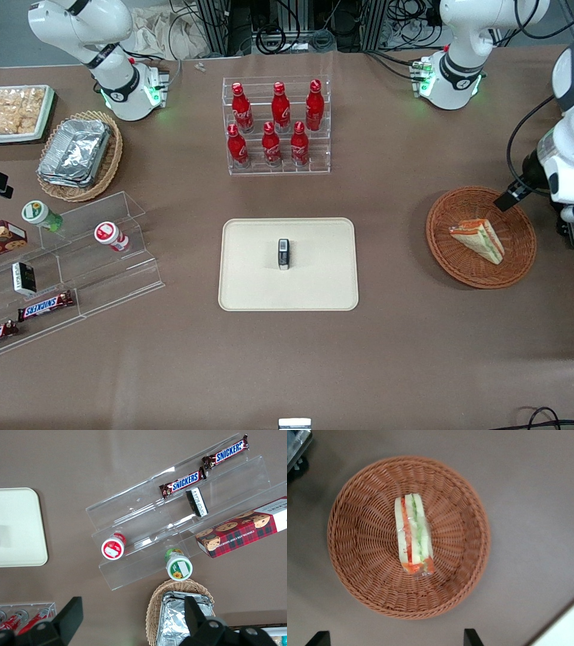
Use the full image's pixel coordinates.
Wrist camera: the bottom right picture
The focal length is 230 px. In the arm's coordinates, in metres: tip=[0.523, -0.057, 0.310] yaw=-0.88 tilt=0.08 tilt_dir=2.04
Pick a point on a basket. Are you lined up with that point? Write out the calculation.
Basket: pixel (365, 590)
Where the gripper would land: (430, 570)
Offset right in the image ≈ -0.132 m
Offset up in the image ≈ -0.053 m
Image right, in the arm's axes = (cos(yaw), sin(yaw)) = (cos(-0.88), sin(-0.88)) = (0.637, -0.771)
Image up, in the arm's axes = (-sin(yaw), cos(yaw)) = (0.771, 0.637)
Move = offset right × image right + offset up × image up = -0.132 × (0.637, -0.771) + (-0.053) × (0.771, 0.637) = (-0.125, 0.068) m
Target = tip + move = (0.523, -0.057) + (-0.125, 0.068) = (0.398, 0.011) m
Distance to move = √((-0.125)² + 0.068²) = 0.142 m
Lined up (within 0.02 m)? 0.142 ≥ 0.02, so no
